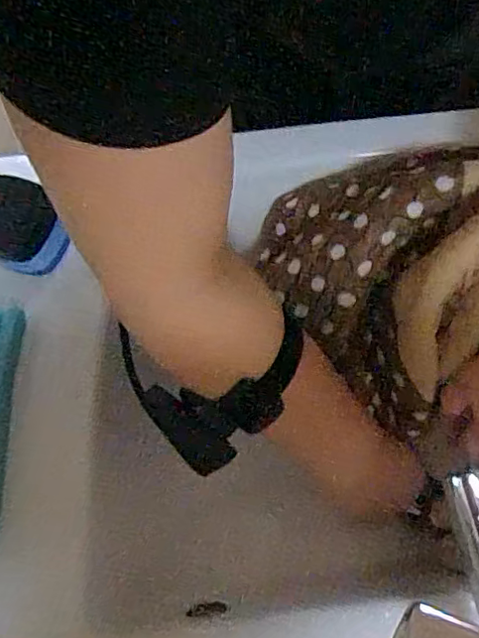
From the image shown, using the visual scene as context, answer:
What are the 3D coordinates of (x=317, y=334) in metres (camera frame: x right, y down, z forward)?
(0.062, 0.011, 0.432)

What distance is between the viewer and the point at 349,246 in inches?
15.90

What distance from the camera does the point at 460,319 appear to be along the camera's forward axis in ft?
1.221

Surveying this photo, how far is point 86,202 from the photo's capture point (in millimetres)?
300

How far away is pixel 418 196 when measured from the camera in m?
0.387

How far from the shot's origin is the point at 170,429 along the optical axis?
15.50 inches

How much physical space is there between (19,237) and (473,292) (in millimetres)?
341

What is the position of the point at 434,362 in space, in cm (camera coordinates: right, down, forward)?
(14.0, 3.1, 39.0)

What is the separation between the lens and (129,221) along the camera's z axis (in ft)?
0.983

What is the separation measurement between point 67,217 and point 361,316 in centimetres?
21.7

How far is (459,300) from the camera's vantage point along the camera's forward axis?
371 millimetres

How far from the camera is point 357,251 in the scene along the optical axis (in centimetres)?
40.1

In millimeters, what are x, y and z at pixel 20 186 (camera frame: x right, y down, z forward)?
(-168, -105, 472)

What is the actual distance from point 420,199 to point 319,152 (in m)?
0.137

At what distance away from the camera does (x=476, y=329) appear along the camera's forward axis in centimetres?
36.4
